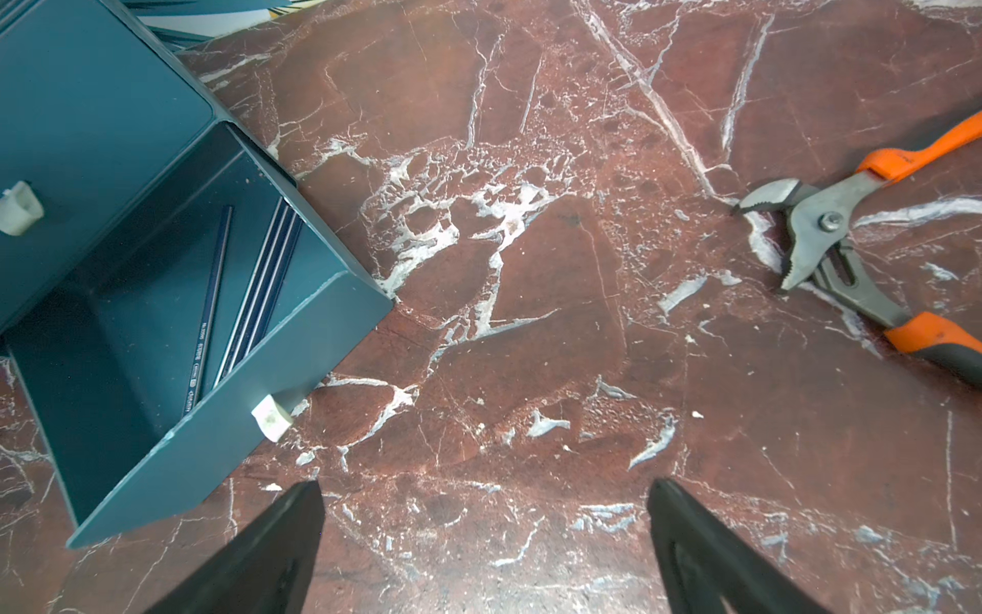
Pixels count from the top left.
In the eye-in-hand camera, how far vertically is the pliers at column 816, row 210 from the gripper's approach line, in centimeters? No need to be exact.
up: 4

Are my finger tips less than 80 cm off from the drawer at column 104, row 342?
yes

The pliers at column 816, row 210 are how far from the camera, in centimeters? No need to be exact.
20

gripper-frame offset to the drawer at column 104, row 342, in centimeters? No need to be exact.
left: 29, down: 5, forward: 16

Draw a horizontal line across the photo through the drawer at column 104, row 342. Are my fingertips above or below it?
below

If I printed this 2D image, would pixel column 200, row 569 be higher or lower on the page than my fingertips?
lower

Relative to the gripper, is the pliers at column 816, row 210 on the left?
no

